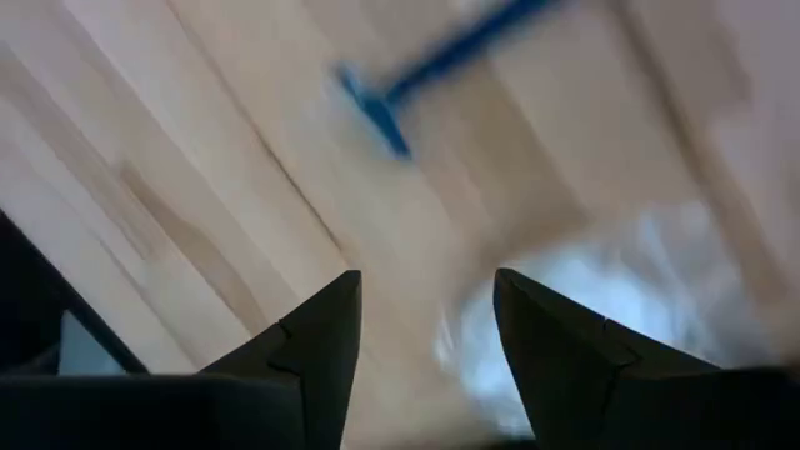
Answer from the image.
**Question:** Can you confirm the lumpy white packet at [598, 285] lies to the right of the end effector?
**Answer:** Yes.

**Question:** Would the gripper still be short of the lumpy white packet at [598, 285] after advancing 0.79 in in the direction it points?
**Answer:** Yes.

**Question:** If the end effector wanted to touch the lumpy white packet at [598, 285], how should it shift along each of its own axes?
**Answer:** Right 2.6 in, down 0.8 in, forward 1.5 in.

